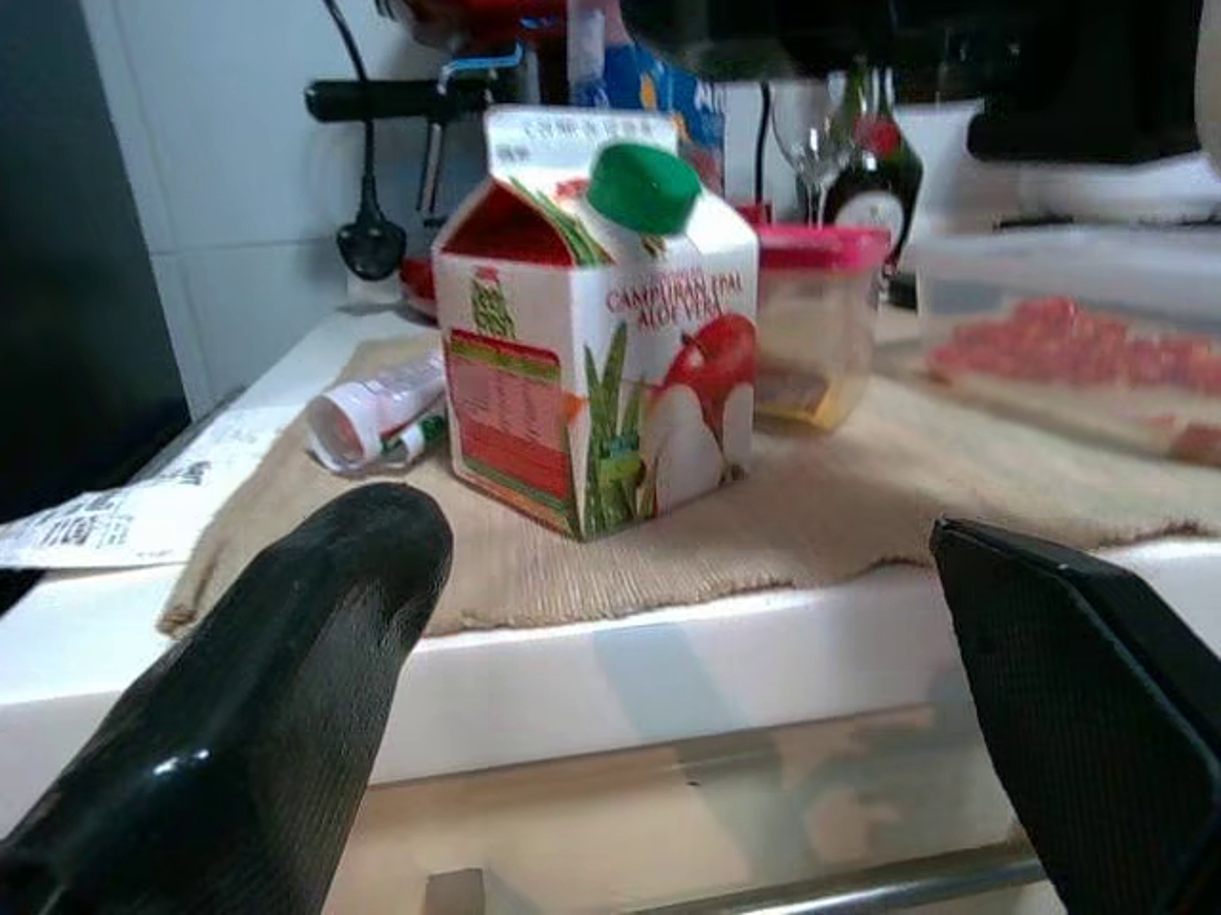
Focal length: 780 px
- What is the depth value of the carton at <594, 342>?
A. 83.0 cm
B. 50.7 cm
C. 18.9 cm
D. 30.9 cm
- C
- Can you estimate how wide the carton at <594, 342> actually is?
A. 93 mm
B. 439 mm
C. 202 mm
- A
